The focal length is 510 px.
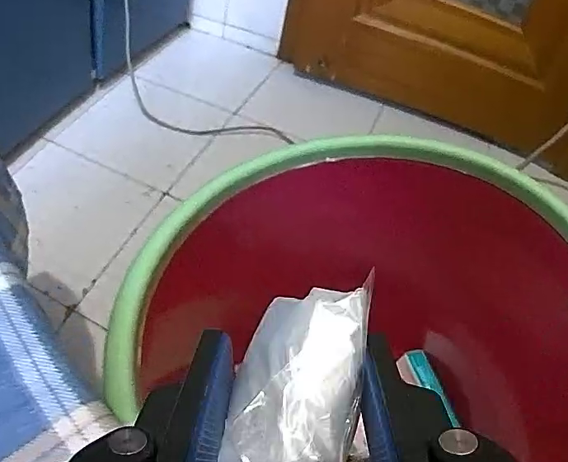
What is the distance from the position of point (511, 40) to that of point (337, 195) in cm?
96.7

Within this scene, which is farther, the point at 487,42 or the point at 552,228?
the point at 487,42

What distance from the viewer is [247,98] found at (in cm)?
119.5

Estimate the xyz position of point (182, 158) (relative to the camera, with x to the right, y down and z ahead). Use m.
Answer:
(-0.210, -0.148, 1.031)

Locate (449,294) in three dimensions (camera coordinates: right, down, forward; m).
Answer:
(0.116, 0.045, 0.343)

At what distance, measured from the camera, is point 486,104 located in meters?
1.144

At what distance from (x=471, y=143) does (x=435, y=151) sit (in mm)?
1041

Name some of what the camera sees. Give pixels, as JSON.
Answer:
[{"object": "crumpled clear plastic bag", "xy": [298, 416]}]

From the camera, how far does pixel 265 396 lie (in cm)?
10.2

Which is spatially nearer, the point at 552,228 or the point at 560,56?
the point at 552,228

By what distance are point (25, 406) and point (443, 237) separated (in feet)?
0.834

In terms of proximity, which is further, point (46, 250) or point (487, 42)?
point (487, 42)

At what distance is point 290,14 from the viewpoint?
1.190 metres

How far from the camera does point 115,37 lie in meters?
1.053

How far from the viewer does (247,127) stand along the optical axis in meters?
1.126

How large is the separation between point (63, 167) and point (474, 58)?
937mm

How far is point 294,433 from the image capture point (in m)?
0.096

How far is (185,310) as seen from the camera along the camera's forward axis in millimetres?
248
